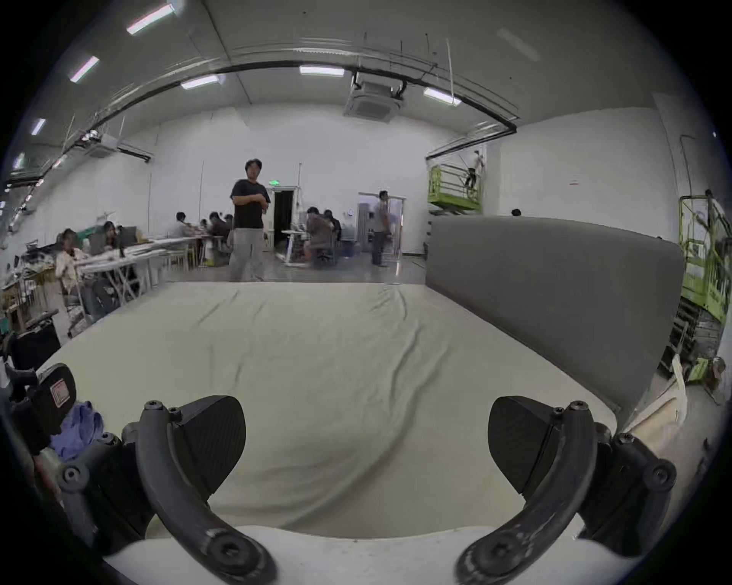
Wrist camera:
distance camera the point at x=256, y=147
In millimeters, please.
5442
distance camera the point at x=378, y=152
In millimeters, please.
6437
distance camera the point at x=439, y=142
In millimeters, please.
6702
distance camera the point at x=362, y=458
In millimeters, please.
312
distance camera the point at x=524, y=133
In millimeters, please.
4697
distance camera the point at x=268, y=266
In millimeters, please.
4392
